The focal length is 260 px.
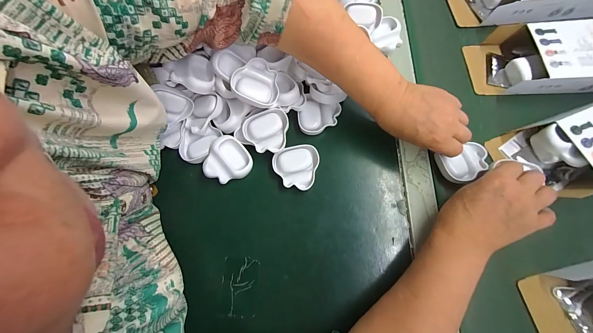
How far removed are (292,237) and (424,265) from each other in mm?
156

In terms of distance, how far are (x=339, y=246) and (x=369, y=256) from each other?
0.040m

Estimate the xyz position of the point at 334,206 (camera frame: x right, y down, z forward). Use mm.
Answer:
(52, 54, 345)

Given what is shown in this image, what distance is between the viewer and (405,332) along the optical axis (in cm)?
24.3

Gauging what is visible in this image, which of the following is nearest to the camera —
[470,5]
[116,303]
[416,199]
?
[116,303]

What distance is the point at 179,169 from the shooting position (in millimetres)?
366

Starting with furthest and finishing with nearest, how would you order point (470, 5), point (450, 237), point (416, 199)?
point (470, 5), point (416, 199), point (450, 237)

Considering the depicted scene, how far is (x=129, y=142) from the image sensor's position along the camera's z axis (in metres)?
0.277

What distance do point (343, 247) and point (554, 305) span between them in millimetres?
250

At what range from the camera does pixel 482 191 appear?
28.0cm

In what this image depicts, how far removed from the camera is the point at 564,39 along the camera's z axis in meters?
0.359

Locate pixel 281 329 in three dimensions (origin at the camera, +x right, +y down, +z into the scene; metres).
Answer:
(-0.018, 0.191, 0.300)

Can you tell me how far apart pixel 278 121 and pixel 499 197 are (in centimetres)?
27.4

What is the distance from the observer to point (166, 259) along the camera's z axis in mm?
265

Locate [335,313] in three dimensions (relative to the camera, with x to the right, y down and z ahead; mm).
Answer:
(46, 173, 301)

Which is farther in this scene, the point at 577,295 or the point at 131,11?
the point at 577,295

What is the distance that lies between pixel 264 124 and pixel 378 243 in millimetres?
220

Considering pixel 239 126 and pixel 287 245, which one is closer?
pixel 287 245

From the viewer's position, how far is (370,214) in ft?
1.118

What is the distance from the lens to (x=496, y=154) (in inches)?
14.31

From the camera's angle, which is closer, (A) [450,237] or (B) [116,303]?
(B) [116,303]

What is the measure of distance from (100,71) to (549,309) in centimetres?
50.8

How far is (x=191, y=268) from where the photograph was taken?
0.317 metres
